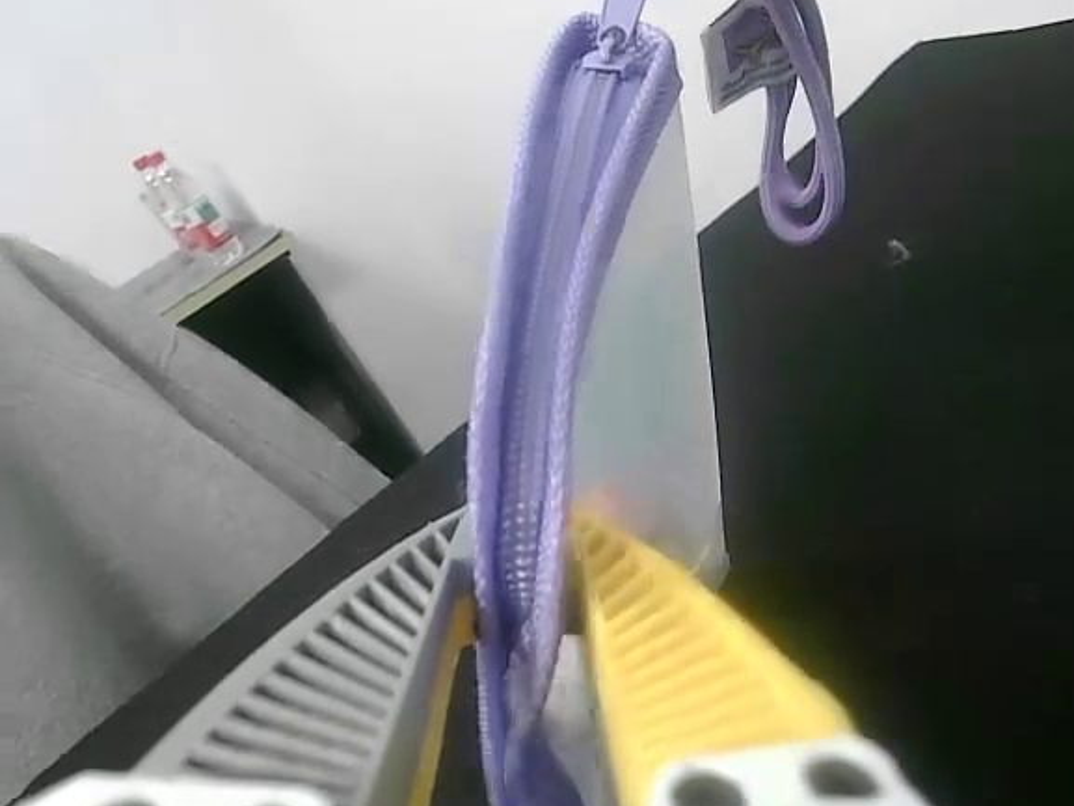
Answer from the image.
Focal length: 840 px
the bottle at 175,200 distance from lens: 149.5 centimeters
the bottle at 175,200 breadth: 8.5 centimeters
